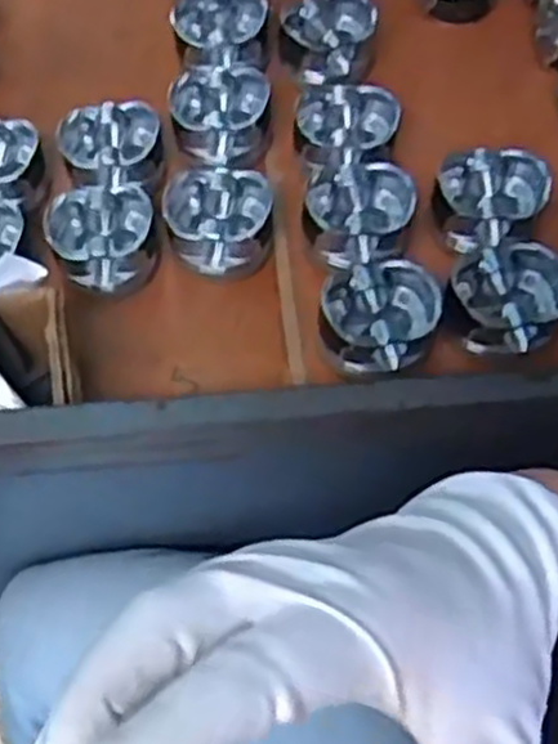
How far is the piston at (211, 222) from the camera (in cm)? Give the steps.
Edge pixels: (161, 216), (272, 216)
Physical size ≈ 8.9 cm
Apparent size = 272 - 161 = 111 px
Focal length ≈ 950 px
Distance = focal length * physical size / apparent size = 950 * 8.9 / 111 = 76.2 cm
